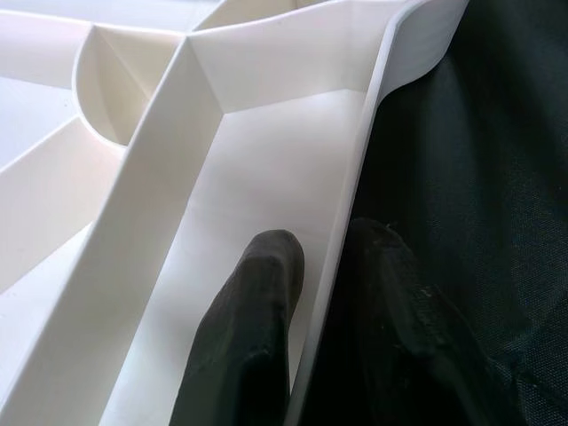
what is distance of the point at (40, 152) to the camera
0.12 metres
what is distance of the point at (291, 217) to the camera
0.12 metres
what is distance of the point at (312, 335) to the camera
0.07 metres
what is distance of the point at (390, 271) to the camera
0.07 metres
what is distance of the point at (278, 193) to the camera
0.13 metres
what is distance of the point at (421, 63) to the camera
0.12 metres
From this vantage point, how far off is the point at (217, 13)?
0.13 metres
